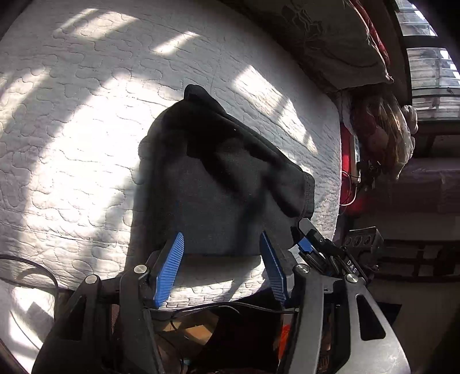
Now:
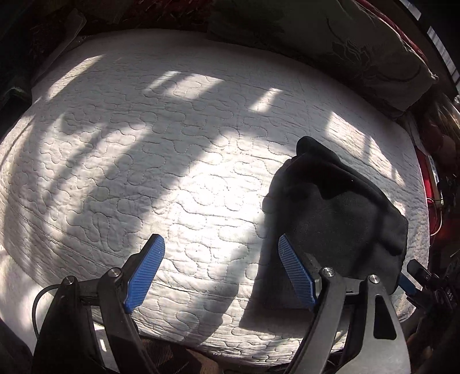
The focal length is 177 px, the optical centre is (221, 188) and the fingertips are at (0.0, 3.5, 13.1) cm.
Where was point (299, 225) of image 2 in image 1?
[169, 172]
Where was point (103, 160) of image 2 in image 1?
[4, 113]
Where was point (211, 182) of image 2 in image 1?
[92, 127]
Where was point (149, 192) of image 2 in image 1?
[37, 141]
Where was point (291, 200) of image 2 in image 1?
[165, 146]
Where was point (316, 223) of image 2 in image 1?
[189, 170]
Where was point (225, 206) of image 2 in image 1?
[103, 152]
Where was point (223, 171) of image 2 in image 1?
[106, 115]
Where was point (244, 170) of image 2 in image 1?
[126, 114]
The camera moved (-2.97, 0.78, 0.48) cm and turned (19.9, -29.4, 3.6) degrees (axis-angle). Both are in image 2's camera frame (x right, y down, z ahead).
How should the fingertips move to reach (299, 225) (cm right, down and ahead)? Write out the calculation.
Match in image 1: (169, 172)
Lens distortion: too large to triangulate
Estimated depth ≈ 14.5 cm
Right of the camera ≈ 6.9 cm
Down from the camera ≈ 3.4 cm
From the fingertips = (right, down, depth) - fingertips = (6.9, 3.4, 14.5) - (0.0, 3.5, 13.1) = (6.9, -0.1, 1.4) cm
Between the fingers? no
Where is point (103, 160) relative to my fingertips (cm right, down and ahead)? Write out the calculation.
Match in image 1: (4, 113)
Lens distortion: too large to triangulate
Estimated depth ≈ 15.5 cm
Right of the camera ≈ -12.4 cm
Down from the camera ≈ -2.9 cm
From the fingertips = (right, down, depth) - fingertips = (-12.4, -2.9, 15.5) - (0.0, 3.5, 13.1) = (-12.4, -6.4, 2.4) cm
Between the fingers? no
